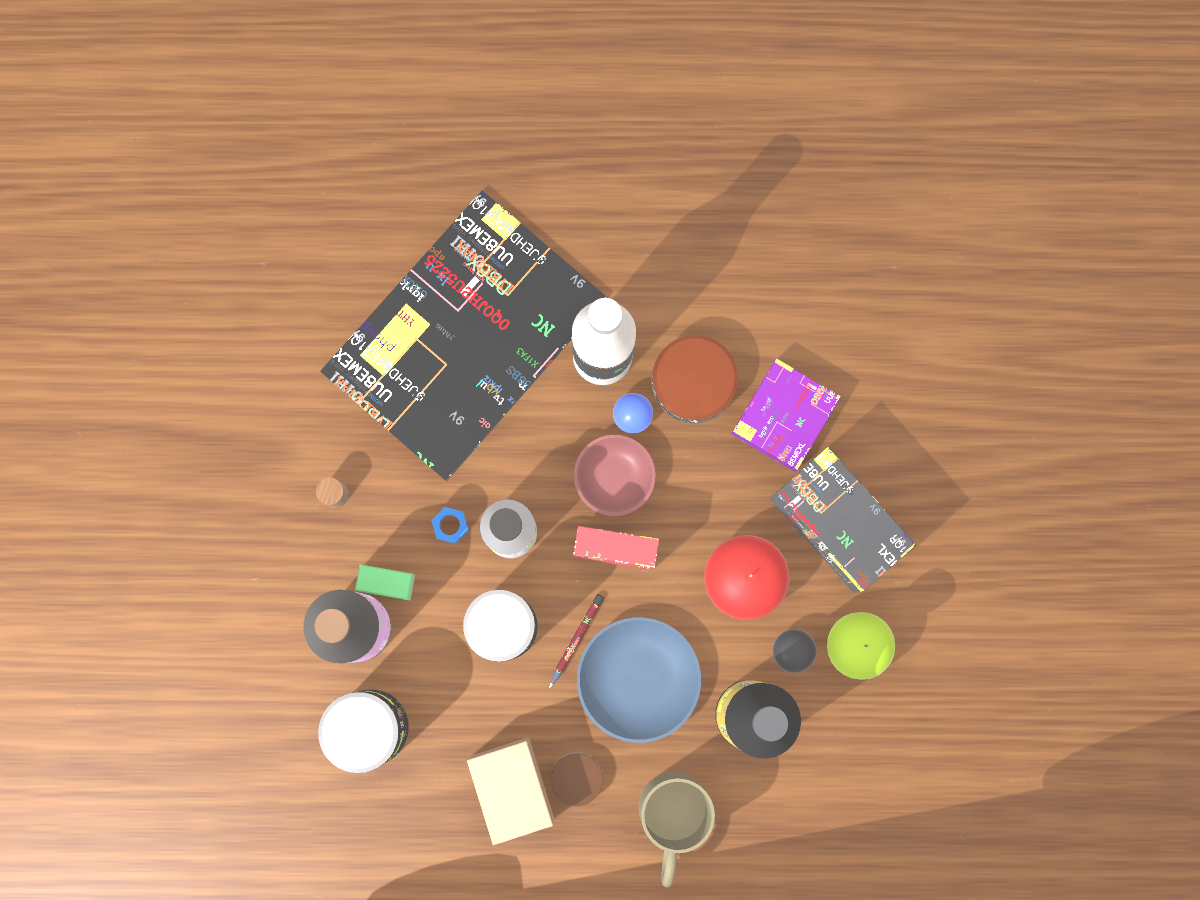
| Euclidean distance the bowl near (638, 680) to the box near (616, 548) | 15 cm |
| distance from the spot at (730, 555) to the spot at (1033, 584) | 32 cm |
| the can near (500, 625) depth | 168 cm |
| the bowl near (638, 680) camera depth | 179 cm |
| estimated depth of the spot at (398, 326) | 182 cm |
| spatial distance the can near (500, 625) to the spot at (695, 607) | 22 cm |
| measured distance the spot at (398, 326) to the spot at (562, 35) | 35 cm |
